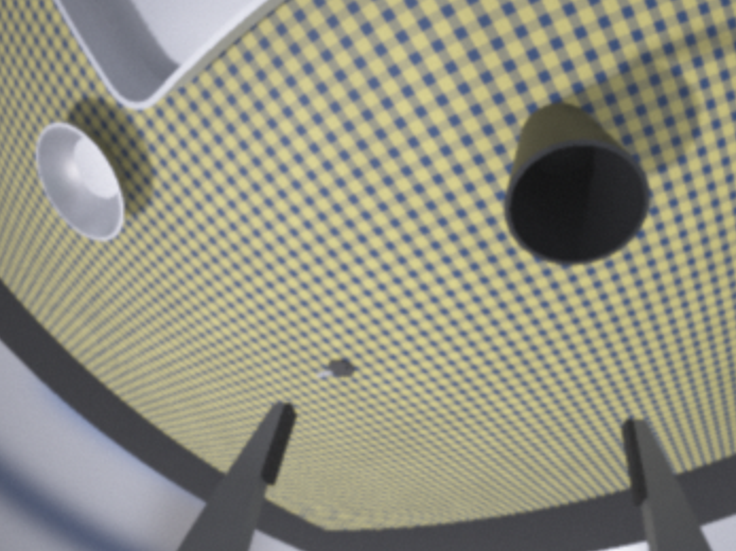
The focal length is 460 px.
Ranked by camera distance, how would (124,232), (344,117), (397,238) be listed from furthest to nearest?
(124,232), (397,238), (344,117)

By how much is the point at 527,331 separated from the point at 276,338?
257 millimetres

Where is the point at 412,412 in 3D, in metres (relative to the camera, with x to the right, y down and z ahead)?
(0.047, 0.161, 0.522)

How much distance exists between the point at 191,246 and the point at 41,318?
0.45m

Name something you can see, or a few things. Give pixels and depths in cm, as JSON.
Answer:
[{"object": "cup", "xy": [573, 189], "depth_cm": 26.9}, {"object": "bowl", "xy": [81, 179], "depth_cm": 39.9}, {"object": "key", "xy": [338, 369], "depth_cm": 48.7}]

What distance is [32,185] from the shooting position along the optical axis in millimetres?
434

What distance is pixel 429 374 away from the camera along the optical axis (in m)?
0.47

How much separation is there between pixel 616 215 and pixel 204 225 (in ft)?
1.10

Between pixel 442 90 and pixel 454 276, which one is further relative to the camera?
pixel 454 276

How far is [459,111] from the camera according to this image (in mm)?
278

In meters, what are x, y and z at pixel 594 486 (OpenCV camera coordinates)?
(0.331, 0.342, 0.598)

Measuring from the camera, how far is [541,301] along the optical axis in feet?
1.21

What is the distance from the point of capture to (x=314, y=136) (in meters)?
0.32

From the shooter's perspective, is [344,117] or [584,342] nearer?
[344,117]

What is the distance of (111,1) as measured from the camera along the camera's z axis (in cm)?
27.5

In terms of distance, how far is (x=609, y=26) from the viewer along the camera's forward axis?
21.4cm

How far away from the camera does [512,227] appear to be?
227mm

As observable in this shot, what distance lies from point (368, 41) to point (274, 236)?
18.5 centimetres
